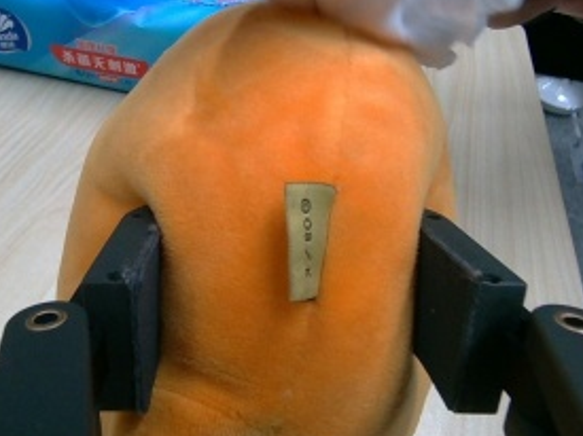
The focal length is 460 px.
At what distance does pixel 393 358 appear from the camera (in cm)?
8.6

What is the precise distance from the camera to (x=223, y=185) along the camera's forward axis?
8.1 centimetres

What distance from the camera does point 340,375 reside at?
82 mm

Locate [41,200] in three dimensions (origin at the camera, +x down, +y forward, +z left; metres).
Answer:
(-0.009, 0.214, 0.124)

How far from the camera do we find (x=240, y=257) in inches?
3.21

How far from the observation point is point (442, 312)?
0.082 metres

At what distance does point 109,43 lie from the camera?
0.804 ft

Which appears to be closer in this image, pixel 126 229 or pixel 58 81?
pixel 126 229

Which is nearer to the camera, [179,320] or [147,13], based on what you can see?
[179,320]

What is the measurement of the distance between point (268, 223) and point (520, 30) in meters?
0.409

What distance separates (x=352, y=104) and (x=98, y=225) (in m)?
0.057

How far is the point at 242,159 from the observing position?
8.2 centimetres

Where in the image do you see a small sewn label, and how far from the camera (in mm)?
(308, 240), 81 mm

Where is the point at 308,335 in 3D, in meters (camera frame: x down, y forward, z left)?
(0.021, 0.083, -0.003)

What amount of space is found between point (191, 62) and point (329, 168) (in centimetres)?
3.4

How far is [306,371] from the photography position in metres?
0.082

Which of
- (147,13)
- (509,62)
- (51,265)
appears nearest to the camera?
(51,265)

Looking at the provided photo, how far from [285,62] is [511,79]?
31.8 centimetres
